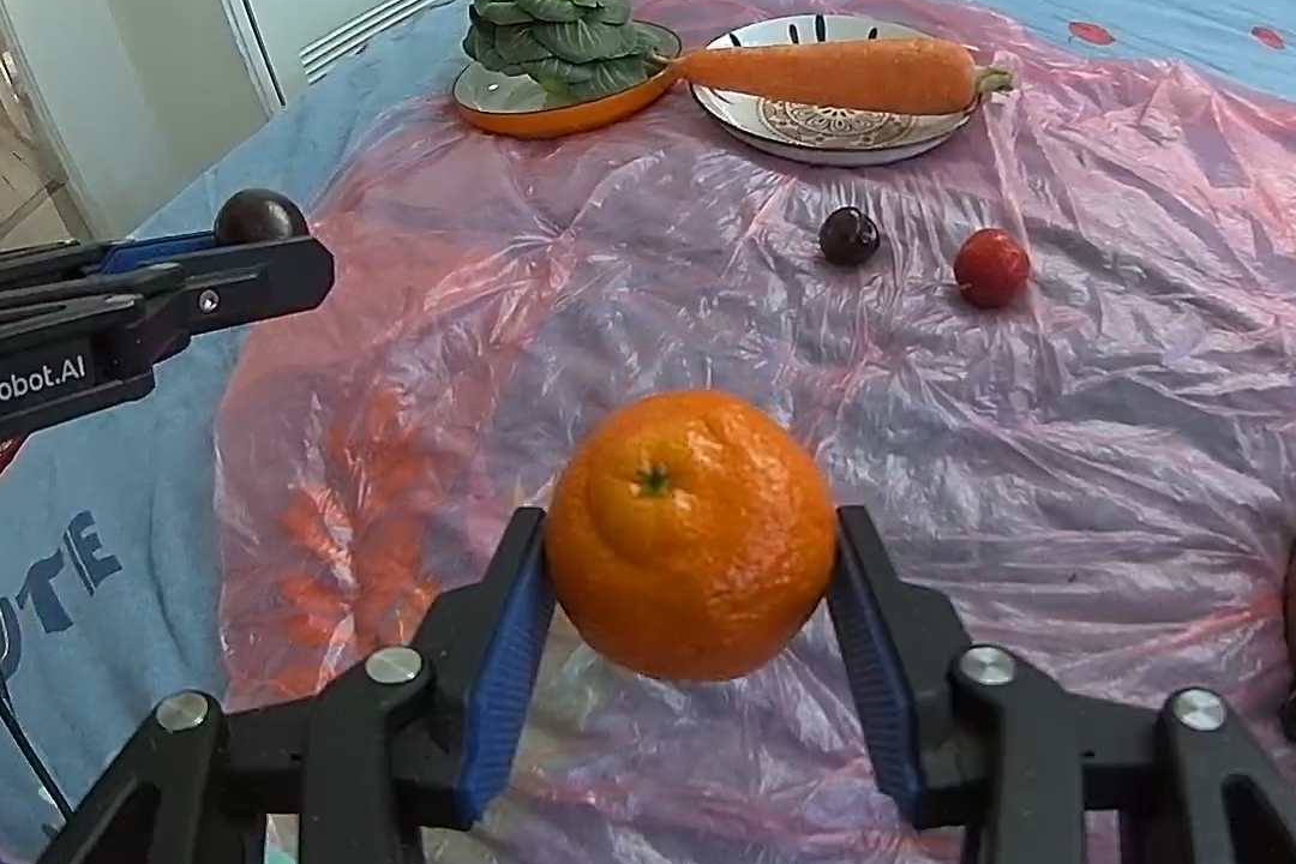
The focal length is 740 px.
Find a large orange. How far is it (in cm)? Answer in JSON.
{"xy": [694, 532], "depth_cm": 9.4}
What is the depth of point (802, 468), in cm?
10.5
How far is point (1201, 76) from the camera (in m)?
0.420
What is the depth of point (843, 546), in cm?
10.4
